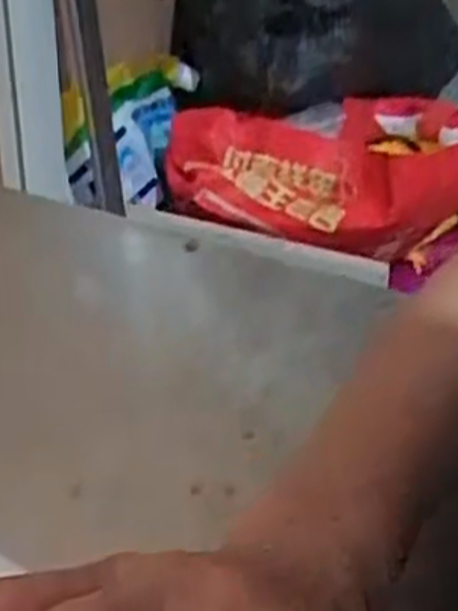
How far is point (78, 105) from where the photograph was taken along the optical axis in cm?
100.8

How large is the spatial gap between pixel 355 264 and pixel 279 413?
0.463 meters

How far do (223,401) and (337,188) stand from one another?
0.520m

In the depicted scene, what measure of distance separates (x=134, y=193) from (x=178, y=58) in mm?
159

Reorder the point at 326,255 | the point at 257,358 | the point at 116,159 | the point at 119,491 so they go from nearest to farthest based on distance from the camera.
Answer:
the point at 119,491 → the point at 257,358 → the point at 326,255 → the point at 116,159

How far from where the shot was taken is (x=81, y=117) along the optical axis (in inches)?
40.44

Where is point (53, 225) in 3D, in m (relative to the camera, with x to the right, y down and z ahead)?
(-0.114, -0.051, 0.653)

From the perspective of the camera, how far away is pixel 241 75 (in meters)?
1.091

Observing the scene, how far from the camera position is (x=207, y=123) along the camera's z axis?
3.432 ft

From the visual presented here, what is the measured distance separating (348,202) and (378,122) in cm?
11.3

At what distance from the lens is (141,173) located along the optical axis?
1.159 meters

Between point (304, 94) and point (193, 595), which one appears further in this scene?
point (304, 94)

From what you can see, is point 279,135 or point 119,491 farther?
point 279,135

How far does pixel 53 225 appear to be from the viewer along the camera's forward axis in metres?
0.653

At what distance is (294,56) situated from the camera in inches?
42.76

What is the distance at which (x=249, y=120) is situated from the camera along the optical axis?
106.1cm

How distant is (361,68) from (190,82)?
0.193m

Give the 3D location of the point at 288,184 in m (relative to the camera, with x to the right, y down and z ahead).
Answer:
(0.063, -0.125, 1.037)

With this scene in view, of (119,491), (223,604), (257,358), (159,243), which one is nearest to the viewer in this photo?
(223,604)

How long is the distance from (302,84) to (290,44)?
1.98 inches

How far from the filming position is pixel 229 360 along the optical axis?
57.5 centimetres

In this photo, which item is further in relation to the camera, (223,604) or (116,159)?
(116,159)

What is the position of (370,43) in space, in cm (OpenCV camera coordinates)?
(15.8, -28.8, 111.1)
